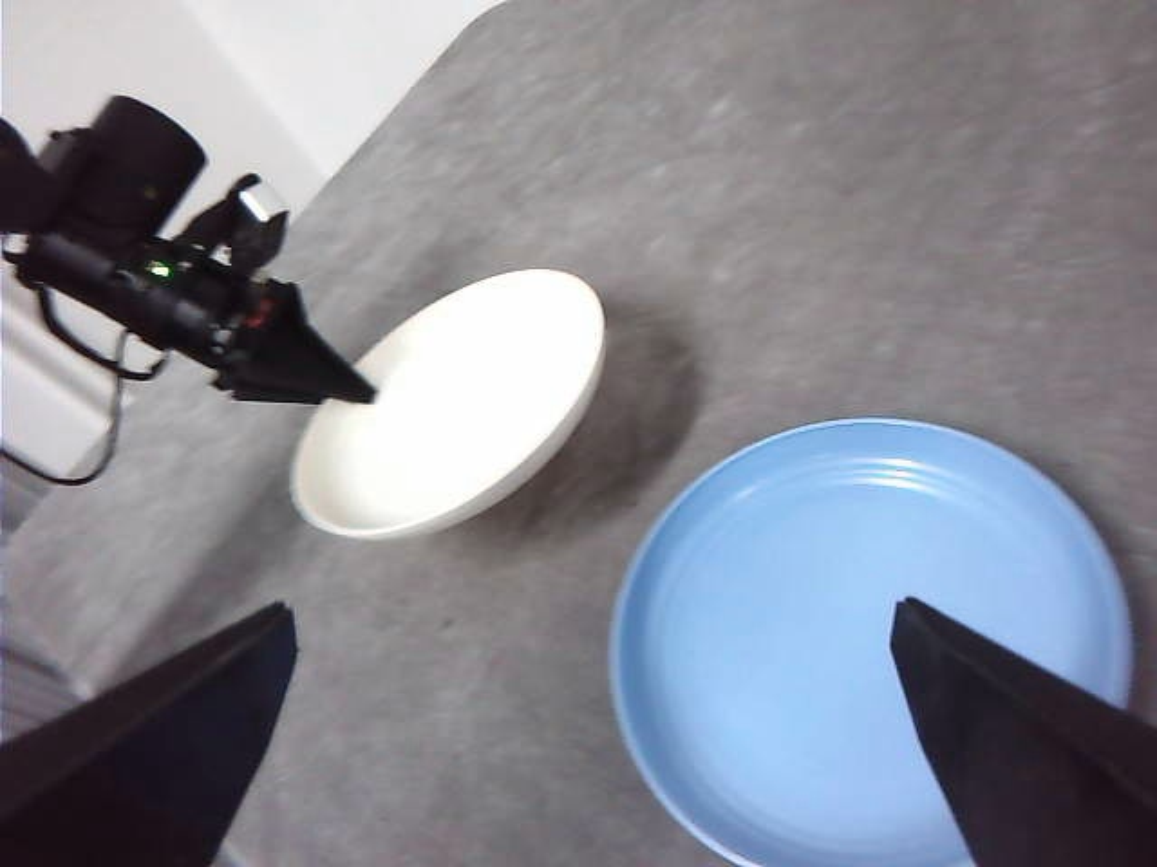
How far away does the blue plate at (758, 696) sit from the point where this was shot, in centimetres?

34.5 cm

